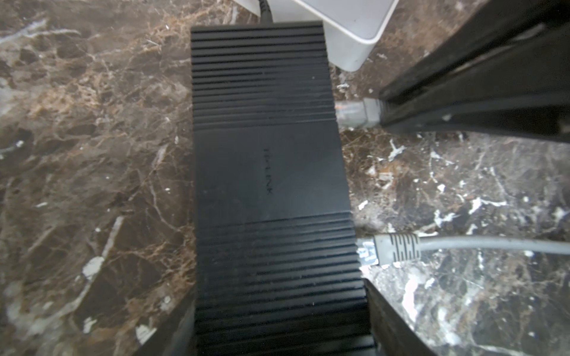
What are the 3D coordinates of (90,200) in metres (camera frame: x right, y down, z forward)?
(-0.096, 0.011, 0.100)

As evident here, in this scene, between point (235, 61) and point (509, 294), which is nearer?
point (235, 61)

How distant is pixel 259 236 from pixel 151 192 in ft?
0.218

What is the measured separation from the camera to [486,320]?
4.57 inches

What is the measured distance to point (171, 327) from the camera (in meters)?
0.067

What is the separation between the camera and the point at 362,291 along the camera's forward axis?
78mm

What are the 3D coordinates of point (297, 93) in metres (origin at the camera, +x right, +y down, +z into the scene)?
(0.007, -0.036, 0.090)

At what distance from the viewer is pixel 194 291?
0.244 ft

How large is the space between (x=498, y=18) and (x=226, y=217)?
0.377 feet

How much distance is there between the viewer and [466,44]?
75 millimetres

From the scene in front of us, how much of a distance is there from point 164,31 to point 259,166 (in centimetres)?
10.9

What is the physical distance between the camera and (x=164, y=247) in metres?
0.100

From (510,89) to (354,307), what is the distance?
0.284 ft

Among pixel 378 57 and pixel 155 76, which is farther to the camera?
pixel 378 57

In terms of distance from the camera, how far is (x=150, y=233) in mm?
101

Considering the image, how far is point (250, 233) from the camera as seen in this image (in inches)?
3.09

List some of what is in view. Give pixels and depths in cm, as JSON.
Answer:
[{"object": "black ribbed switch", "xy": [268, 172], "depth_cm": 8.3}]

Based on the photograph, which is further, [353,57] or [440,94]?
[353,57]
